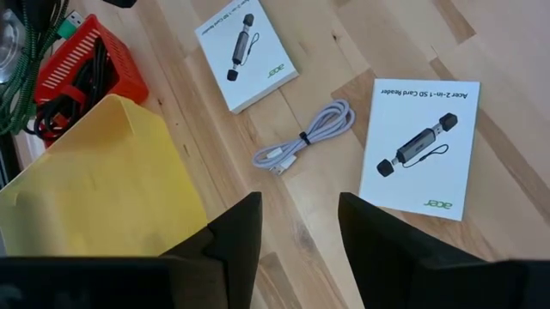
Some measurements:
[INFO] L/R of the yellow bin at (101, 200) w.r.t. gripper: Left.
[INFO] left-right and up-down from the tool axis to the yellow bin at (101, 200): Left: 25.8 cm, then down: 13.5 cm.
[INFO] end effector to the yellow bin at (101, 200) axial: 24.9 cm.
